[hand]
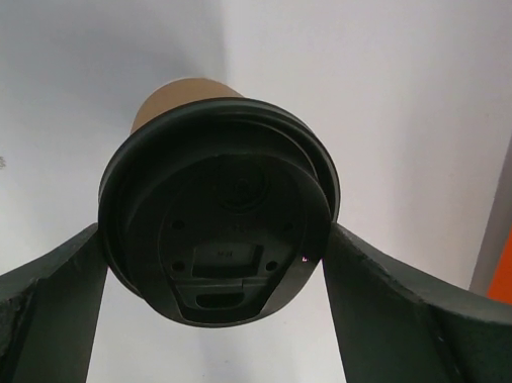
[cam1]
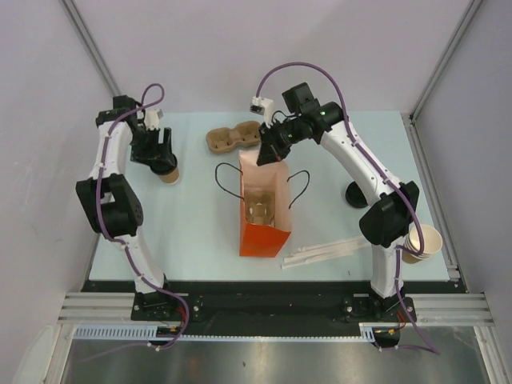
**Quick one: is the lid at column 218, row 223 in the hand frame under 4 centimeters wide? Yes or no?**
no

